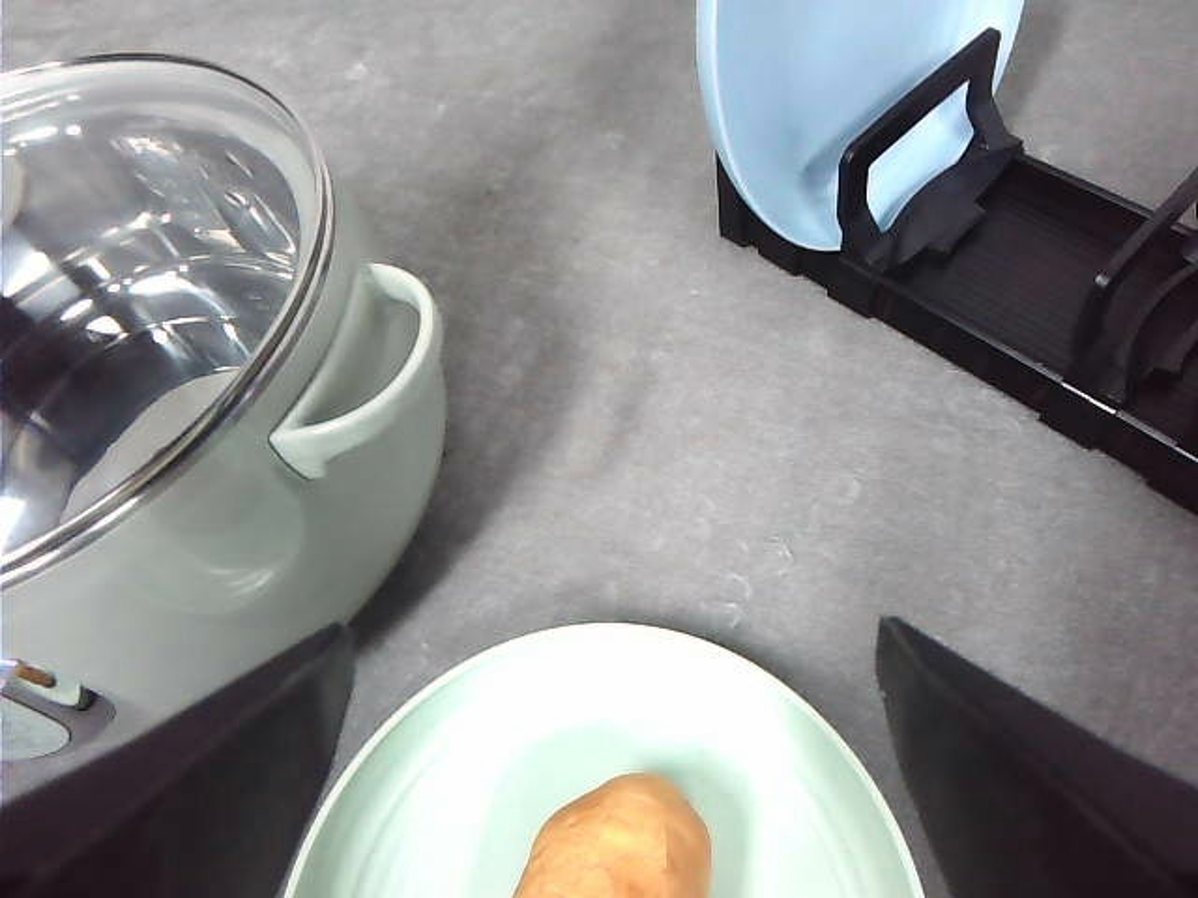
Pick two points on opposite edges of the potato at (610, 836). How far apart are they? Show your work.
True span ≈ 5.1 cm
Edge pixels: (538, 836), (708, 836)
Apparent span = 708 - 538 = 170 px
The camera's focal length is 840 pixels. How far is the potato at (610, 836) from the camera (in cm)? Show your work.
Distance from the camera = focal length × true span / apparent span = 840 × 5.1 / 170 = 25.2 cm
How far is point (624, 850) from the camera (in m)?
0.238
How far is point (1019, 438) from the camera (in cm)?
35.0
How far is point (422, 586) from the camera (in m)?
0.353
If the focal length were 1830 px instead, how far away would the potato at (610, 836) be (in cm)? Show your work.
Distance from the camera = focal length × true span / apparent span = 1830 × 5.1 / 170 = 54.9 cm
